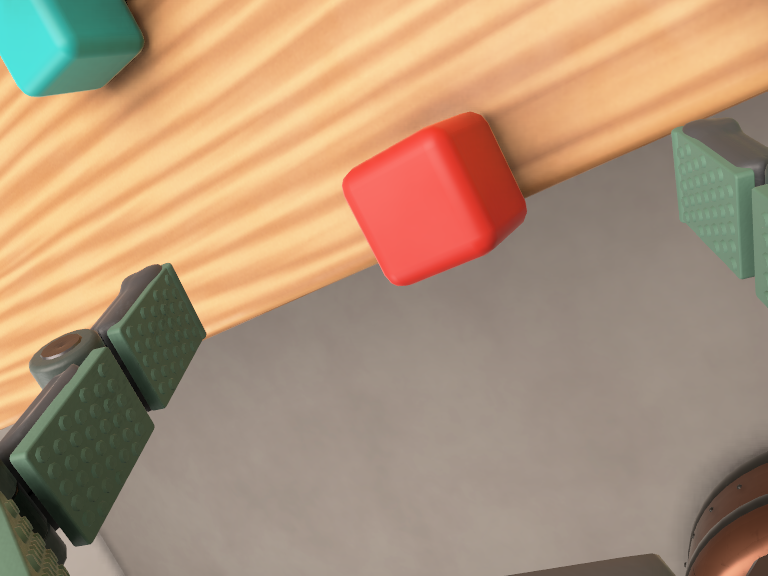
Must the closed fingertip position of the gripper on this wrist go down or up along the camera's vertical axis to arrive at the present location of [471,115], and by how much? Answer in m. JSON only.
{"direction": "up", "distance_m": 0.055}

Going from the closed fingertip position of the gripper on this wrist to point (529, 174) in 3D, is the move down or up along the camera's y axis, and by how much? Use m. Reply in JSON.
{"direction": "up", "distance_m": 0.035}

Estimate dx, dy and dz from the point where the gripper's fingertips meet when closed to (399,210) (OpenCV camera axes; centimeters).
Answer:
(-0.3, -1.7, 6.9)

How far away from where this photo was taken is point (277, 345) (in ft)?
4.556

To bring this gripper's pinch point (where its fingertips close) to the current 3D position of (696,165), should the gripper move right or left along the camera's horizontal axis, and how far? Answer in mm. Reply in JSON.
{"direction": "right", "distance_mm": 60}

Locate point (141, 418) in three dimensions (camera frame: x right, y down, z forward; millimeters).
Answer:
(-55, 30, 151)

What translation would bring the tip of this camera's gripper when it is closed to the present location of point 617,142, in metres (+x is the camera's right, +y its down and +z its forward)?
(0.077, -0.043, 0.073)

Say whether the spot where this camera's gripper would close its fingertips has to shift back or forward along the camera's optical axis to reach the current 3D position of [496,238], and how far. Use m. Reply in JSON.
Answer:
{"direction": "forward", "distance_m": 0.062}

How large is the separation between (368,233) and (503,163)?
2.32 inches

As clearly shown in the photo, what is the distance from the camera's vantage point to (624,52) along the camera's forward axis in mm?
231

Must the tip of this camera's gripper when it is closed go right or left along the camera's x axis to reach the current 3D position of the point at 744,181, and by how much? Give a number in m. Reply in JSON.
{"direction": "right", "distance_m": 0.061}

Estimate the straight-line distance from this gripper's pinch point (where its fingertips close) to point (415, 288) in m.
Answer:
1.005

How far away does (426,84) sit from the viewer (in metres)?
0.269

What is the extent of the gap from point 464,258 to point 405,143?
45 millimetres

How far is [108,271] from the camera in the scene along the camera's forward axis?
1.347 feet

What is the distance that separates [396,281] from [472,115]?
2.73 inches

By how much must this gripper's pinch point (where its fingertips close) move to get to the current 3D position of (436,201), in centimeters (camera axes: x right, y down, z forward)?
(1.0, -2.0, 6.0)

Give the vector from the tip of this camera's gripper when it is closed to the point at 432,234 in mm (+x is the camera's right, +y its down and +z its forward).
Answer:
(9, -9, 66)

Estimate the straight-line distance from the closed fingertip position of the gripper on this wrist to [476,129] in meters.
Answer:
0.093

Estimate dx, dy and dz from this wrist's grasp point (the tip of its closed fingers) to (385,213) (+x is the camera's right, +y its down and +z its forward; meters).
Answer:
(-0.008, -0.017, 0.072)
